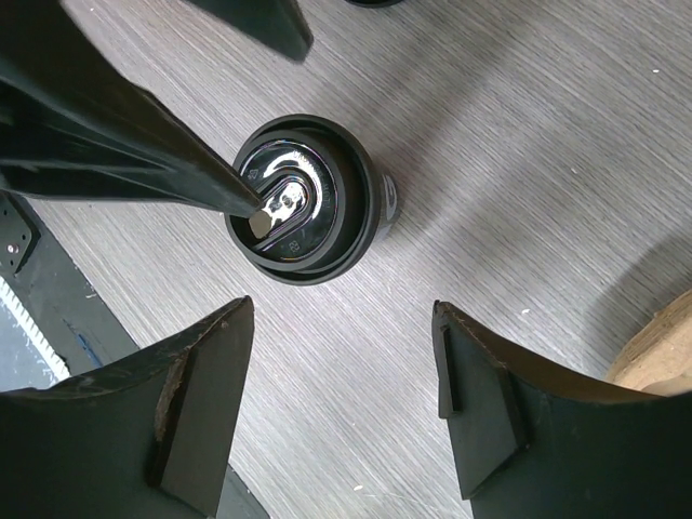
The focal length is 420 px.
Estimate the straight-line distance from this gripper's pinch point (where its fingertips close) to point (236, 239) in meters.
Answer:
0.093

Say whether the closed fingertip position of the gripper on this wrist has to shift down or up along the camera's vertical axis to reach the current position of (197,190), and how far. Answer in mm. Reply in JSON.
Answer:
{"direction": "up", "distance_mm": 41}

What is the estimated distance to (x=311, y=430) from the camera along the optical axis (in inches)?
13.73

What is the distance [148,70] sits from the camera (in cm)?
37.4

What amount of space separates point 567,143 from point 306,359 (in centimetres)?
24.1

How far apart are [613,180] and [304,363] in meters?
0.252

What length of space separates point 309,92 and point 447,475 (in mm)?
299

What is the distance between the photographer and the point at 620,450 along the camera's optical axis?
5.1 centimetres

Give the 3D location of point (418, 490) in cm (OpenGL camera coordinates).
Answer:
(5.4, -17.4, -31.6)

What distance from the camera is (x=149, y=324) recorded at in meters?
0.410

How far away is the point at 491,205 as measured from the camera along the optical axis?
0.896 ft

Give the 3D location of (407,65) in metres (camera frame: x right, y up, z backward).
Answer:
(0.040, 0.130, -0.284)

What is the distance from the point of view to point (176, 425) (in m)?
0.084

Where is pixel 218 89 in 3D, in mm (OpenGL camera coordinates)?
(-106, 140, -346)

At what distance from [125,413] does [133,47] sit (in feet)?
1.348

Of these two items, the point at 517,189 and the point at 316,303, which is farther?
the point at 316,303

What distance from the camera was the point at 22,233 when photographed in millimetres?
462

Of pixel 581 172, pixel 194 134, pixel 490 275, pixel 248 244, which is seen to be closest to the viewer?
pixel 194 134

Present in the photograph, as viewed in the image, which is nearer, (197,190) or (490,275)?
(197,190)

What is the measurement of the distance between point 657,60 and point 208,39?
31.5 cm

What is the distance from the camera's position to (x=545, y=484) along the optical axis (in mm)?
67

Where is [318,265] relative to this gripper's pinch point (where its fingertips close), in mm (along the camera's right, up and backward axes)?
(-12, 15, -63)

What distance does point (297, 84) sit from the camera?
12.49 inches

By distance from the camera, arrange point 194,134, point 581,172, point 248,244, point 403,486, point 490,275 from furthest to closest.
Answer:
point 403,486 → point 490,275 → point 581,172 → point 248,244 → point 194,134

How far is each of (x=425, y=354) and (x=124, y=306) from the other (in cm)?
30.4

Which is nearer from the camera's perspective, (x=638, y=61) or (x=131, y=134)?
(x=131, y=134)

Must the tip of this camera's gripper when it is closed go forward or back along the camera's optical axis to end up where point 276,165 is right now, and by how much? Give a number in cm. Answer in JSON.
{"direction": "forward", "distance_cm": 6.2}
